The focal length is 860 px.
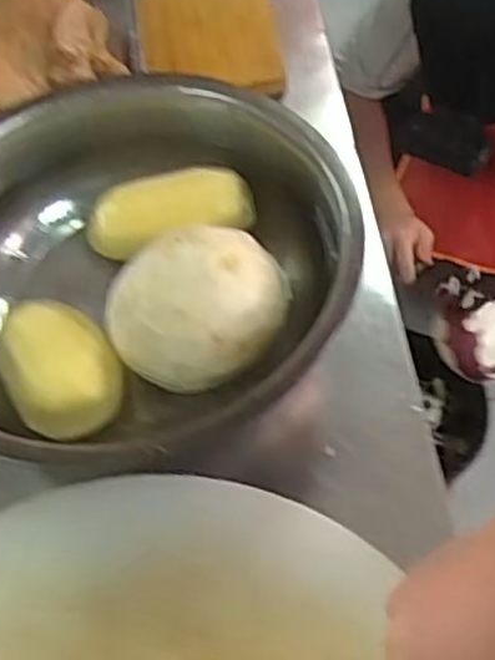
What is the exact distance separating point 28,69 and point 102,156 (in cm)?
11.3

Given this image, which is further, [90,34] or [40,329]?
[90,34]

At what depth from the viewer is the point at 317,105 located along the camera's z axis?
90.1 centimetres

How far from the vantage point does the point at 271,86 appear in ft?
2.79

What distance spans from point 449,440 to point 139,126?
817mm

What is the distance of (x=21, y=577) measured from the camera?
569 mm

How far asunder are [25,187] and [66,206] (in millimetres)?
36

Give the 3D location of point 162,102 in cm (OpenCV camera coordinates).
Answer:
(-7.3, -19.7, 74.3)

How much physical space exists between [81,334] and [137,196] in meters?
0.13

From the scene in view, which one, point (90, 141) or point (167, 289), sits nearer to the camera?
point (167, 289)

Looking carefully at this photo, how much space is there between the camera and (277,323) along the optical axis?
62.8 centimetres

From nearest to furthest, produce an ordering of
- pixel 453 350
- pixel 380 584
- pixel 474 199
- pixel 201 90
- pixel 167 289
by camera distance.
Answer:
pixel 380 584 < pixel 167 289 < pixel 201 90 < pixel 453 350 < pixel 474 199

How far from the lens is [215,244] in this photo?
1.999 ft

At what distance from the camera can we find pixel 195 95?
0.73 metres

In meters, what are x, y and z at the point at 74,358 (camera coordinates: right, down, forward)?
(-0.125, 0.020, 0.633)

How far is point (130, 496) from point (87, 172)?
0.972 feet

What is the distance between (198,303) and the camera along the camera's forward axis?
0.59m

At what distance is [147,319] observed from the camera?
60.8cm

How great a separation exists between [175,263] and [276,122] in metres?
0.16

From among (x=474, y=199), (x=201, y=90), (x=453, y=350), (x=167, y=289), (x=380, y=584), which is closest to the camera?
(x=380, y=584)

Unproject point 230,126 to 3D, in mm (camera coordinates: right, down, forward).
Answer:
(-15, -172, 723)

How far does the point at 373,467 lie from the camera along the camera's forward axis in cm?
62.2

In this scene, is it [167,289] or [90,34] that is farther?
[90,34]
